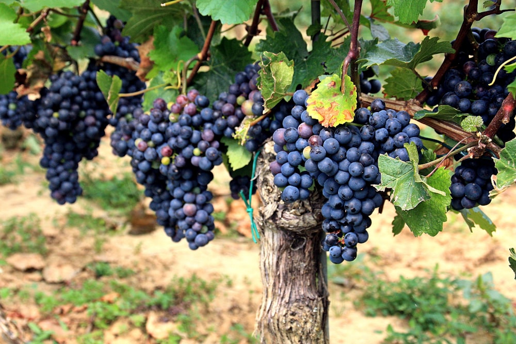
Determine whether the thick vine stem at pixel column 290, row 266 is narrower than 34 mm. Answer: No.
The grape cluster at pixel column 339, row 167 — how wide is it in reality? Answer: ~93 mm.
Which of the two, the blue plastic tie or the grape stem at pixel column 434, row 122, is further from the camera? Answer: The blue plastic tie.
